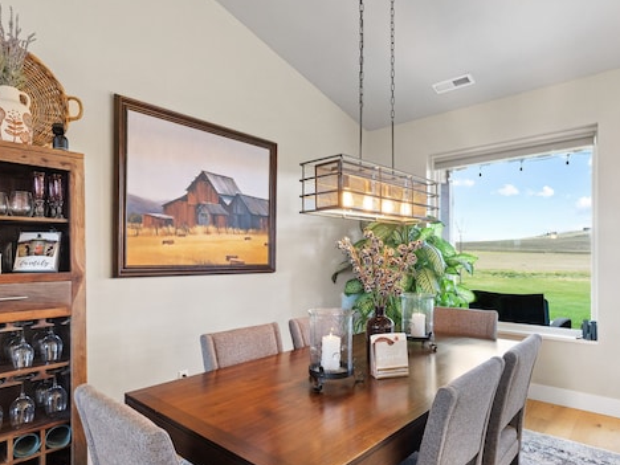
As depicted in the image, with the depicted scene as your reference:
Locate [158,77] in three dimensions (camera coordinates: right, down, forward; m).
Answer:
(-1.01, -1.03, 2.75)

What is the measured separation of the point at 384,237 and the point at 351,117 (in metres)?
1.42

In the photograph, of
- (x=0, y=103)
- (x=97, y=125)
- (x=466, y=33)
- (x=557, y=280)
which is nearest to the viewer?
(x=0, y=103)

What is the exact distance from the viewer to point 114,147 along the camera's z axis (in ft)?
8.28

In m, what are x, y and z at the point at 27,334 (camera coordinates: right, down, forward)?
(-1.47, 0.53, 2.12)

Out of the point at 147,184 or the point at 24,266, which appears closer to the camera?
the point at 24,266

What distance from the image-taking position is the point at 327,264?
4.06 meters

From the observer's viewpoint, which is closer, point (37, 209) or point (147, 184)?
point (37, 209)

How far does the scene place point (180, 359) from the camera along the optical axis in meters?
2.80

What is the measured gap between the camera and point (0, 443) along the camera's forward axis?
6.23 ft

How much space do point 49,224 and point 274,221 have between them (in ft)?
5.62

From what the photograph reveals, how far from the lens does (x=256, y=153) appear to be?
3362 mm

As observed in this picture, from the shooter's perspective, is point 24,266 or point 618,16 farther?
point 618,16

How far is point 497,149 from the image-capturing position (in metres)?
3.76

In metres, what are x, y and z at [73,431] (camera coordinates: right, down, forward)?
(-1.15, 0.97, 1.97)

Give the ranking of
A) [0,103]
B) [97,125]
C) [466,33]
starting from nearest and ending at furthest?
[0,103] → [97,125] → [466,33]

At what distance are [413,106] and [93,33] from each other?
8.99 feet

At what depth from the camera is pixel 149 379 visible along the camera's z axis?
8.67ft

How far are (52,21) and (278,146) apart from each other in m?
1.76

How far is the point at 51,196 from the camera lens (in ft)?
6.86

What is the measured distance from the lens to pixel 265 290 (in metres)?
3.42

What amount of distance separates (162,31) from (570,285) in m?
3.80

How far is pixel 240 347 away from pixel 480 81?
9.65 ft
